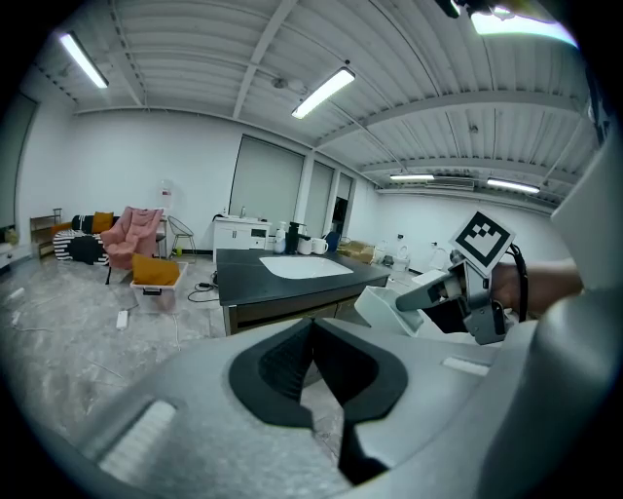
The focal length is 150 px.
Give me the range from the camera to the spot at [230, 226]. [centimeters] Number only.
234.1
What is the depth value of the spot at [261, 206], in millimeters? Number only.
3136
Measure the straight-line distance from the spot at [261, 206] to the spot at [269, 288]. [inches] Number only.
122.3
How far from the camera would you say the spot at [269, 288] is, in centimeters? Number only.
40.2
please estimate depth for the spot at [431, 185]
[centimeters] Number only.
330.1
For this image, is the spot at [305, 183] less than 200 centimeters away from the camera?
No
